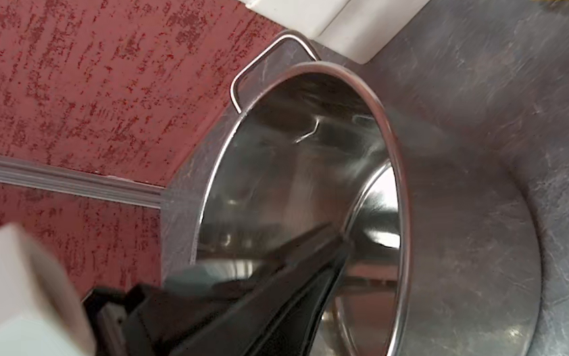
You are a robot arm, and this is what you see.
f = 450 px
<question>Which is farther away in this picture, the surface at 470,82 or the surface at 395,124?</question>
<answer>Of the surface at 470,82 and the surface at 395,124, the more remote from the camera is the surface at 470,82.</answer>
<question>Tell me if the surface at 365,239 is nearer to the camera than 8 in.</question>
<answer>Nope</answer>
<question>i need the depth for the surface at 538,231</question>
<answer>From the lens, the surface at 538,231 is about 12.7 in away.</answer>
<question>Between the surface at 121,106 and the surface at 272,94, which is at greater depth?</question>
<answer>Between the surface at 121,106 and the surface at 272,94, the greater distance from the camera belongs to the surface at 121,106.</answer>
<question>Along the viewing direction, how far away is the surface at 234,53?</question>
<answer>The camera is separated from the surface at 234,53 by 32.0 in.</answer>
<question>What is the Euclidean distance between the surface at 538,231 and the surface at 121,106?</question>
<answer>In the real scene, the surface at 538,231 and the surface at 121,106 are separated by 29.6 in, point to point.</answer>
